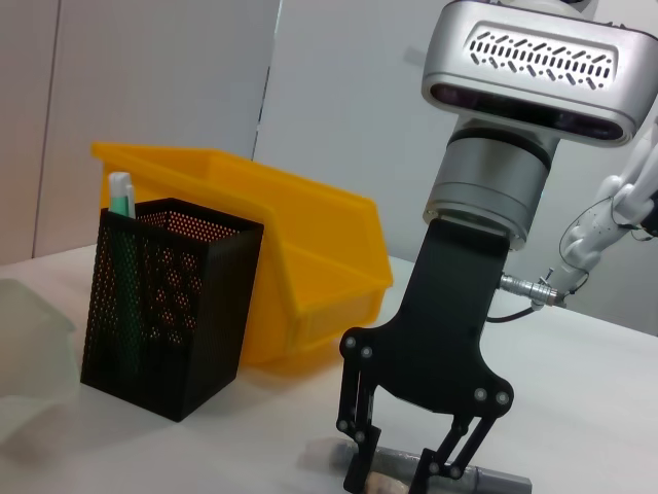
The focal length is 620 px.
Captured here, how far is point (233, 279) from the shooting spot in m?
0.38

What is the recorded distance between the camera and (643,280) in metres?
2.40

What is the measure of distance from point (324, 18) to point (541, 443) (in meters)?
0.62

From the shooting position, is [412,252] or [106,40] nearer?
[106,40]

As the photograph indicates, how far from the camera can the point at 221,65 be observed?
0.76 meters

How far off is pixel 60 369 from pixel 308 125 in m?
0.62

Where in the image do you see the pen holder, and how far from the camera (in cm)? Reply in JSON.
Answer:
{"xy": [170, 310], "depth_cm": 35.0}

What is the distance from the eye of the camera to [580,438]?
17.77 inches

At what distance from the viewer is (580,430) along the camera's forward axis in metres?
0.46

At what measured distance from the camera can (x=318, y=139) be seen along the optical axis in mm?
876

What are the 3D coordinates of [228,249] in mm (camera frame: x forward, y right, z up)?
(356, -53, 0)

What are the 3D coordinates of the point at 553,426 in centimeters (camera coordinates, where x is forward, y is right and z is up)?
(46.2, 16.9, -12.9)

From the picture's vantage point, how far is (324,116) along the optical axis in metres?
0.87

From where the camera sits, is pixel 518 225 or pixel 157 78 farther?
pixel 157 78

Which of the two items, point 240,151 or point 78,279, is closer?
point 78,279

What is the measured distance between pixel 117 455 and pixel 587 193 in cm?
238.6

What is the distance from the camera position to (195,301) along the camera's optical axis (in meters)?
0.34

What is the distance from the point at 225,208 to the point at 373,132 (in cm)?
47.5
